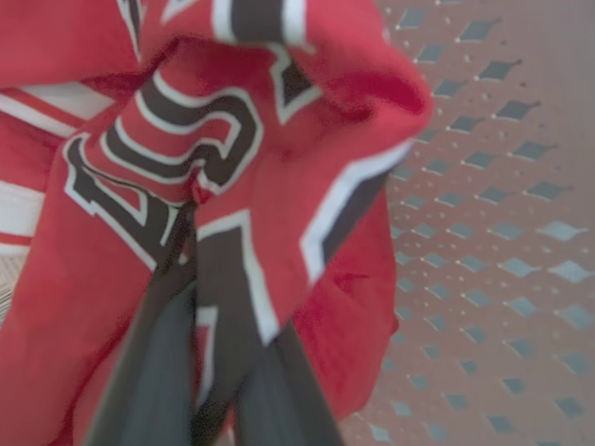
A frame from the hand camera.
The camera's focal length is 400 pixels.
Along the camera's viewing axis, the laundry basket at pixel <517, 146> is 125 millimeters out.
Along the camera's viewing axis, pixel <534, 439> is 129 millimeters out.
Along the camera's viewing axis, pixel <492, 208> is 138 millimeters out.
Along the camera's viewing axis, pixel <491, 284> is 146 millimeters out.
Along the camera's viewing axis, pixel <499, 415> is 137 millimeters out.
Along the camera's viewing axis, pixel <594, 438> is 119 millimeters out.
